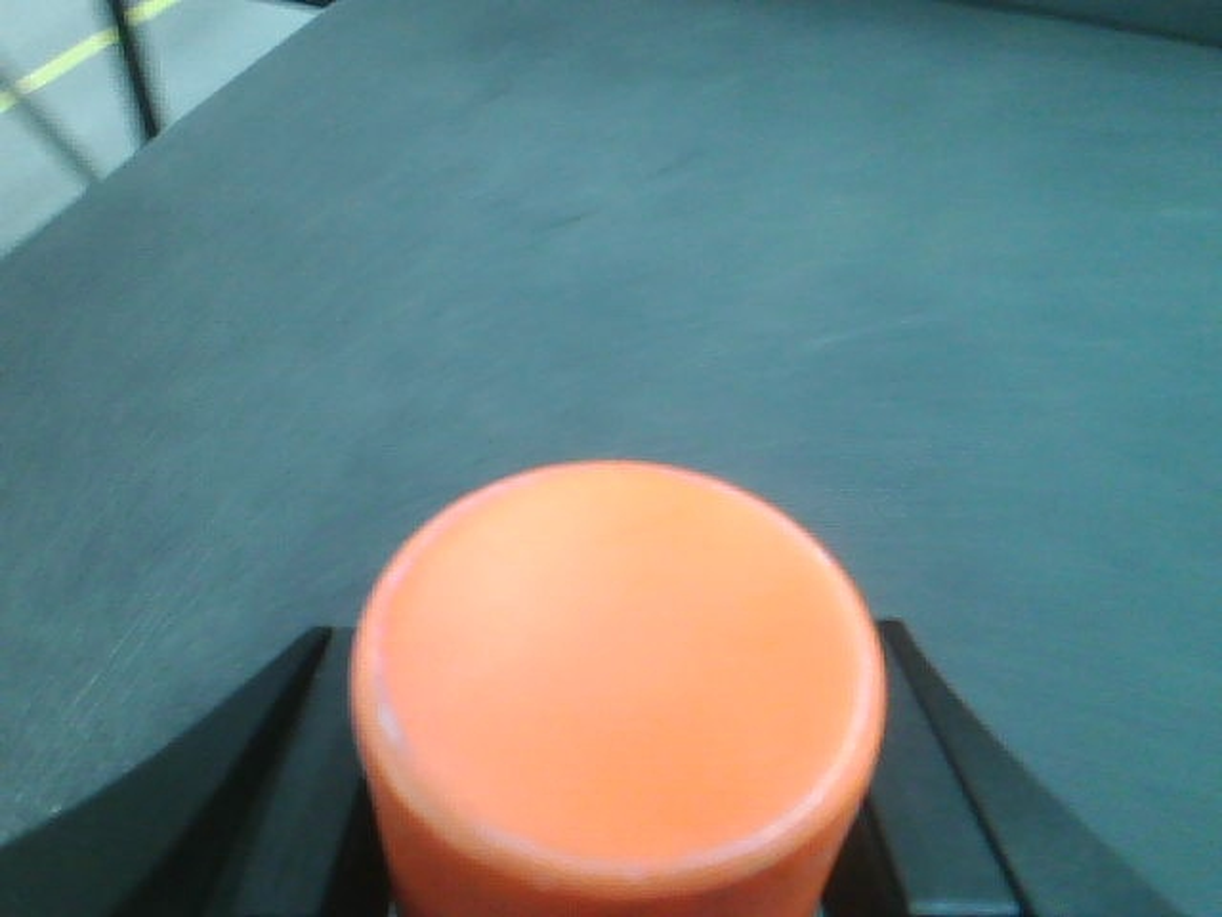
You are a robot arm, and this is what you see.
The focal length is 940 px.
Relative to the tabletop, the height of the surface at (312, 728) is 0.11 m.
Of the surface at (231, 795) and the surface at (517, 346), the surface at (231, 795) is higher.
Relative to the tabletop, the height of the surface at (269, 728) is 0.11 m.
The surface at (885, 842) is 0.12 m above the tabletop.
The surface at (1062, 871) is 0.12 m above the tabletop.
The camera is 0.20 m above the tabletop.
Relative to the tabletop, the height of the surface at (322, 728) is 0.11 m.
